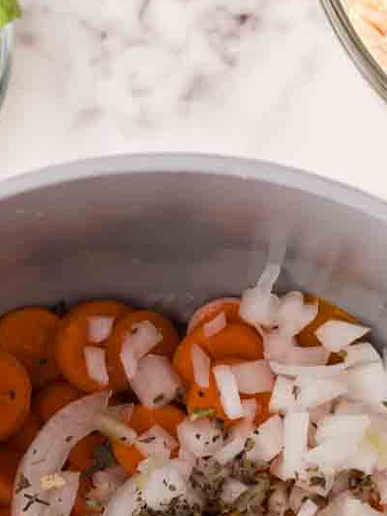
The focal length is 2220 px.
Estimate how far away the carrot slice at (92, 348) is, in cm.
60.4
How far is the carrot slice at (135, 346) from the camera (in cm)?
60.7
